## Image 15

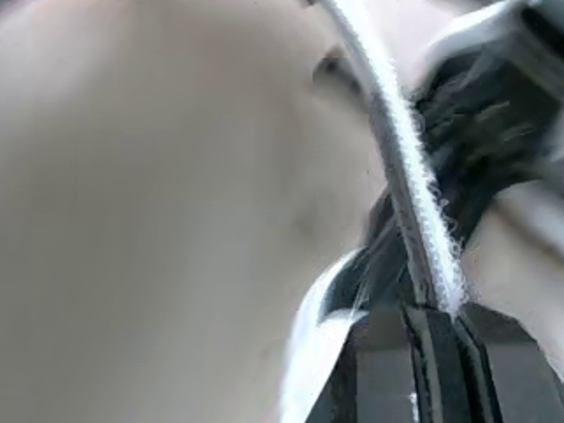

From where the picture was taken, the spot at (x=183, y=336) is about 19cm away.
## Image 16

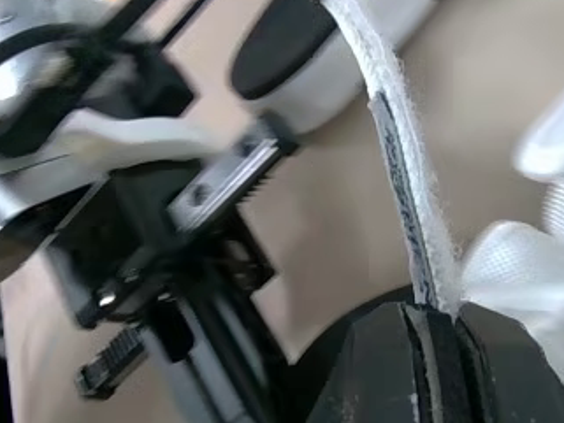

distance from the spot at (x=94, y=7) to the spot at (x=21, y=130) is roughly 11cm
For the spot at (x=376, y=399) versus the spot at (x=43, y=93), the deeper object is the spot at (x=43, y=93).
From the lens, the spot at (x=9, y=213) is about 16cm away.
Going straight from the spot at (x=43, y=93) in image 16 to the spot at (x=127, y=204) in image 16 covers 3cm.
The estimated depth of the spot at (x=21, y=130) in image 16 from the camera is 16cm.
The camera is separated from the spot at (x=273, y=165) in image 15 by 27cm.
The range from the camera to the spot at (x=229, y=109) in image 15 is 29cm.
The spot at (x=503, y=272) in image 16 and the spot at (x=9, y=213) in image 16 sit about 11cm from each other.
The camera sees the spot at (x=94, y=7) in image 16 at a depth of 26cm.
